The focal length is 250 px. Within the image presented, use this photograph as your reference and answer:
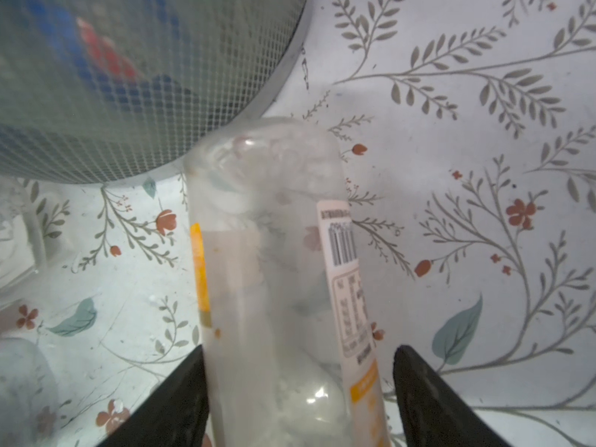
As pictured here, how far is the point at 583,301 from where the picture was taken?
0.109 metres

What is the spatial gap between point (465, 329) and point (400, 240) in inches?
1.85

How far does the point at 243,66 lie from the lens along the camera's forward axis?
101 mm

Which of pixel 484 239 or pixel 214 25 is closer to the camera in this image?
pixel 214 25

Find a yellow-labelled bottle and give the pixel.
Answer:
[266, 251]

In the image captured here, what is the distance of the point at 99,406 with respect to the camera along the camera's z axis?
0.424 ft

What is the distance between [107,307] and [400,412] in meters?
0.143

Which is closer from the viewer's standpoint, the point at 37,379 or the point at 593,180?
the point at 593,180

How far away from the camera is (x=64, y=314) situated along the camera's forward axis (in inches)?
5.30

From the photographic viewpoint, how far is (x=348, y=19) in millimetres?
129

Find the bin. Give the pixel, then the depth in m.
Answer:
(85, 97), 0.077 m

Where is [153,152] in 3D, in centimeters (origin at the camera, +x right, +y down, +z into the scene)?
(-6.3, -2.9, 11.1)

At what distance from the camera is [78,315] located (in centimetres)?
13.4

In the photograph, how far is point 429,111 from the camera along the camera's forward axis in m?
0.121

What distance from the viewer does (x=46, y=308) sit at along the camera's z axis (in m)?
0.136

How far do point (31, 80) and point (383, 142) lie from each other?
0.126m

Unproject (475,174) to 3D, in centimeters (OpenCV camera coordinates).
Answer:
(8.6, -2.2, 11.7)

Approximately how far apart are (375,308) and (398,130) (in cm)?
8.3

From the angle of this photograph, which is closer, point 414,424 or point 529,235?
point 414,424
